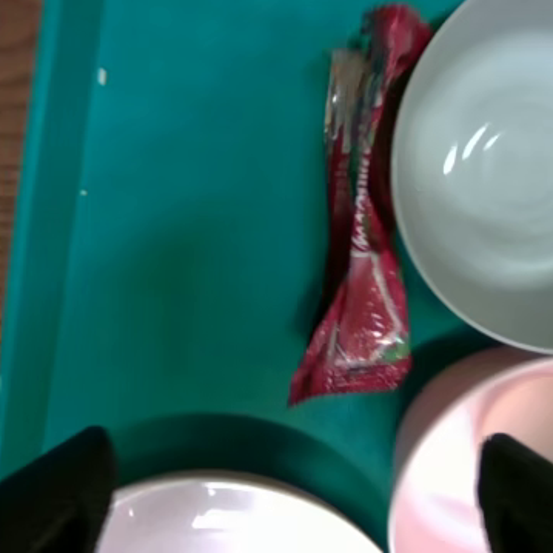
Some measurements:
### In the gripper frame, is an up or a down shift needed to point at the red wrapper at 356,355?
Down.

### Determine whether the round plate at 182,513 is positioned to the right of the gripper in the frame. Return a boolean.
False

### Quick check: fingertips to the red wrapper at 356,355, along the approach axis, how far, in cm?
8 centimetres forward.

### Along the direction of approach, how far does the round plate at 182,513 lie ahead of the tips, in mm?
77 millimetres.

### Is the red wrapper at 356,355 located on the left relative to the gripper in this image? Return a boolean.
False

